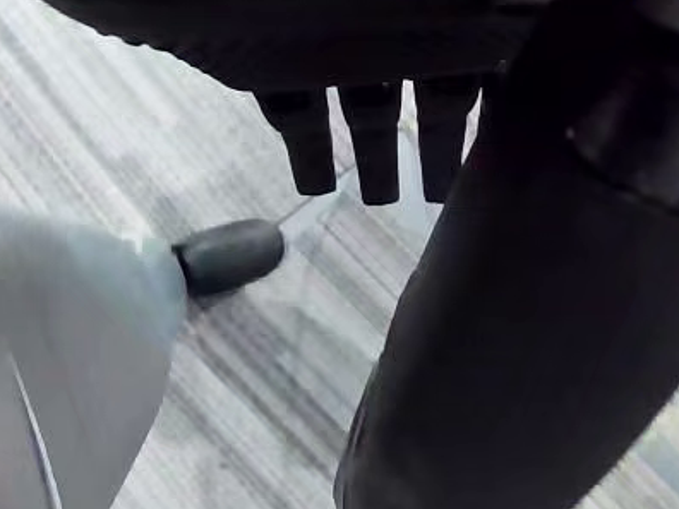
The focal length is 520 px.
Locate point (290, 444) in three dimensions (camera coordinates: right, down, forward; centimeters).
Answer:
(-5.0, 20.5, 59.8)

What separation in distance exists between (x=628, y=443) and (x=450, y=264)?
0.030 m

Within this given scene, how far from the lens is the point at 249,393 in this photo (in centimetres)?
60.4

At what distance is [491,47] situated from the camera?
2.51 inches

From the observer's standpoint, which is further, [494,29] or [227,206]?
[227,206]

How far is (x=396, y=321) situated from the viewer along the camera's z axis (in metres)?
0.074

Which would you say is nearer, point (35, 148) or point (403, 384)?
point (403, 384)

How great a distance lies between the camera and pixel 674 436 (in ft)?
1.932

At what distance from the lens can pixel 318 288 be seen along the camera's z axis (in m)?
0.614

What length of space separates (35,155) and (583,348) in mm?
703

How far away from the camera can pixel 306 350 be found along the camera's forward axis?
60.7 cm

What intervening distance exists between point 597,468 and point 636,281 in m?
0.028

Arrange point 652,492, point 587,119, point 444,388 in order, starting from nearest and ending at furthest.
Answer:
point 587,119, point 444,388, point 652,492

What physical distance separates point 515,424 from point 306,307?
555 mm

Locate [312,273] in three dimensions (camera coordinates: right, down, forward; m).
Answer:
(-0.029, 0.020, 0.616)

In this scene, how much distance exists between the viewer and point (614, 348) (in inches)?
2.00

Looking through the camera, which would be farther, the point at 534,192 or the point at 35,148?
the point at 35,148

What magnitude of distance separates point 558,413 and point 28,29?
0.770 m

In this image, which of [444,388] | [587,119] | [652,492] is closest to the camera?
[587,119]

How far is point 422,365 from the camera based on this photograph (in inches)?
2.65

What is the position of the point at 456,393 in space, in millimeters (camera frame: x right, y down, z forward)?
(15, 17, 65)

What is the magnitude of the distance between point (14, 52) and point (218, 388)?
0.458 meters

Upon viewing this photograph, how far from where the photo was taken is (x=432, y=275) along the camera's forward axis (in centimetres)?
6.4
